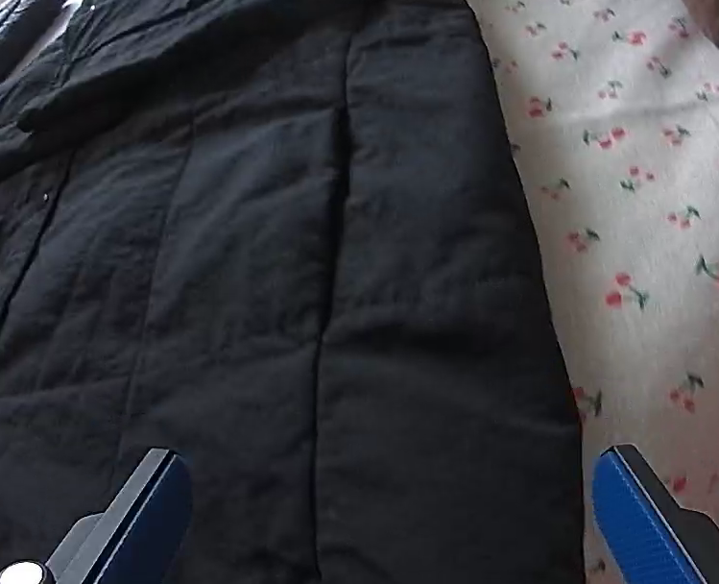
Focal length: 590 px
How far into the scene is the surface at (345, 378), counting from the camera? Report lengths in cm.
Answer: Approximately 21.3 cm.
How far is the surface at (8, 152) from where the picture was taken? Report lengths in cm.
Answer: Approximately 42.9 cm.
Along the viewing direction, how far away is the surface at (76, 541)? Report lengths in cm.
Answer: Approximately 8.1 cm.
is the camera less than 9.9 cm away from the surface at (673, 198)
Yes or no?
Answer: No.
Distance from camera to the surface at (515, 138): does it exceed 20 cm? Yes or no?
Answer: Yes.
